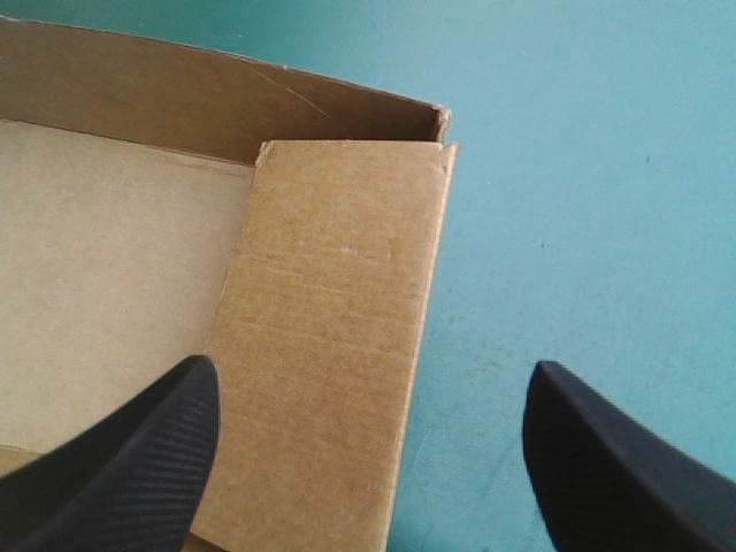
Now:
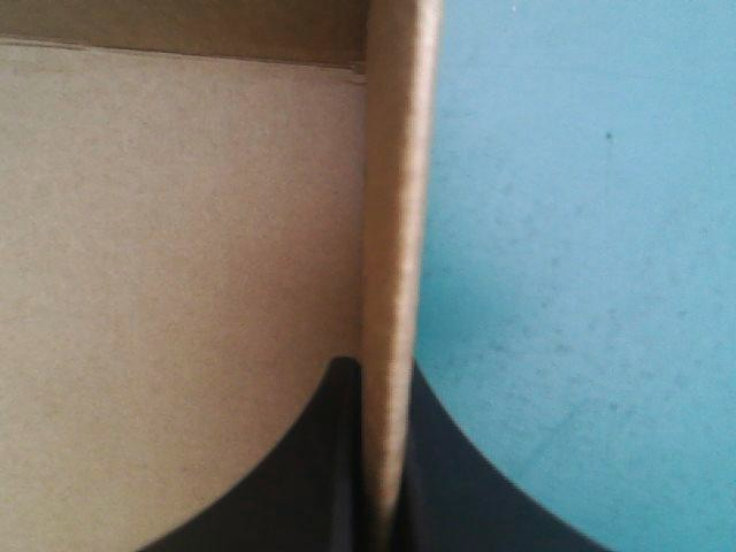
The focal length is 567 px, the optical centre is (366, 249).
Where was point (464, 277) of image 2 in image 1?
[470, 319]
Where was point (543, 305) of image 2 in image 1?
[517, 335]
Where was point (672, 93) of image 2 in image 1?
[573, 218]
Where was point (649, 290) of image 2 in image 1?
[575, 325]
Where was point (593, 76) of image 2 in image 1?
[532, 209]
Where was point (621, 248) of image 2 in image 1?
[557, 302]
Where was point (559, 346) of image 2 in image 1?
[528, 360]
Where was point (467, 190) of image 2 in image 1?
[469, 269]
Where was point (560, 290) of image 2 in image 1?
[526, 326]
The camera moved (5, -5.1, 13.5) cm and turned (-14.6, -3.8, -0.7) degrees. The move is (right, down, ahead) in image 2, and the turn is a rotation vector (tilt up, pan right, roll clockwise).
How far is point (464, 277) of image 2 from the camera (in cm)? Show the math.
In image 1: (470, 319)
Lens distortion: small
With the camera's turn undone = (470, 319) rotated by (14.6, 3.8, 0.7) degrees = (510, 175)
Disparity in y = 175 - 277 = -102 px
Pixels from centre = 175 - 249 = -74 px
Depth = (focal length * move down - pixels from centre * move ahead) / disparity = (567 * (-5.1) - (-74) * 13.5) / (-102) = (-2891.7 - (-999)) / (-102) = -1892.7 / (-102) = 18.6 cm
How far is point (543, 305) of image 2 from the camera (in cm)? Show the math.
In image 1: (517, 335)
Lens distortion: small
With the camera's turn undone = (517, 335) rotated by (14.6, 3.8, 0.7) degrees = (557, 192)
Disparity in y = 192 - 305 = -113 px
Pixels from centre = 192 - 249 = -57 px
Depth = (focal length * move down - pixels from centre * move ahead) / disparity = (567 * (-5.1) - (-57) * 13.5) / (-113) = (-2891.7 - (-769.5)) / (-113) = -2122.2 / (-113) = 18.8 cm
